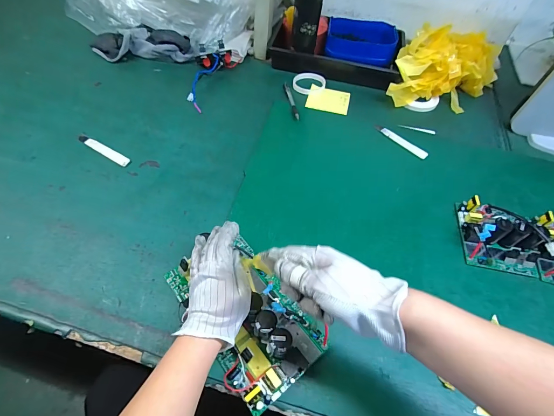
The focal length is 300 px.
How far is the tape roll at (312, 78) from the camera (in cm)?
81.3
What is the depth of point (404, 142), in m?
0.701
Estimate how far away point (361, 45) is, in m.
0.827
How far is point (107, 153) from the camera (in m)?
0.622
